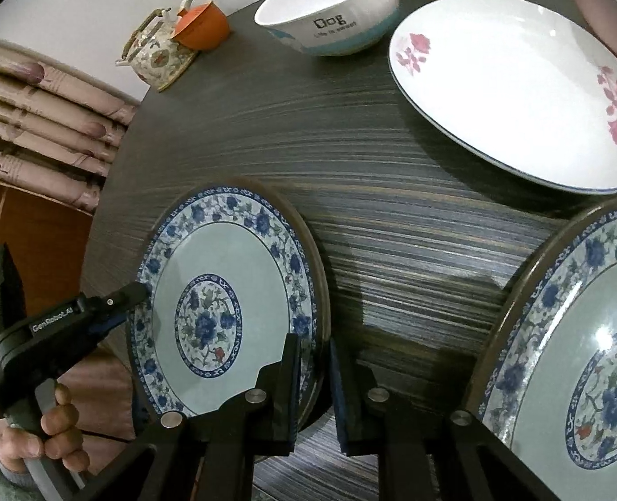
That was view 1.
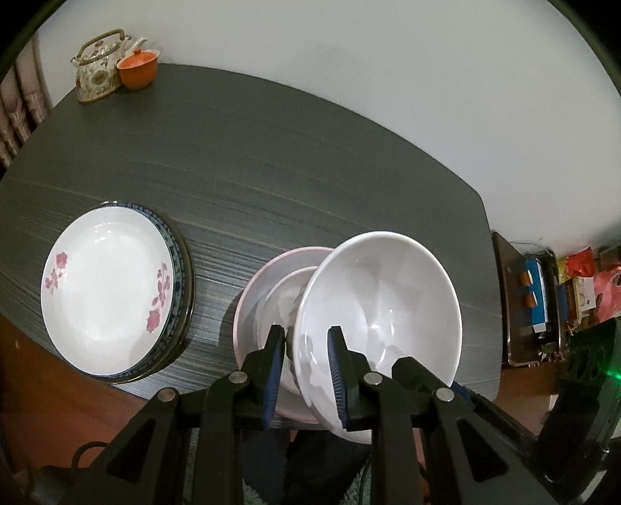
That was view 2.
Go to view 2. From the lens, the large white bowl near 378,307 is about 17 cm away.
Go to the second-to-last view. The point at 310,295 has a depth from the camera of 13 cm.
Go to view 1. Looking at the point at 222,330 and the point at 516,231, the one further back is the point at 222,330.
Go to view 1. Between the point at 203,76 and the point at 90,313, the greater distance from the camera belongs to the point at 203,76.
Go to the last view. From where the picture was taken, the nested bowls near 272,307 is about 22 cm away.
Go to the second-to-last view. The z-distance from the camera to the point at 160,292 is 20 cm.
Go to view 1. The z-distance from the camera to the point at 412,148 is 14 cm.
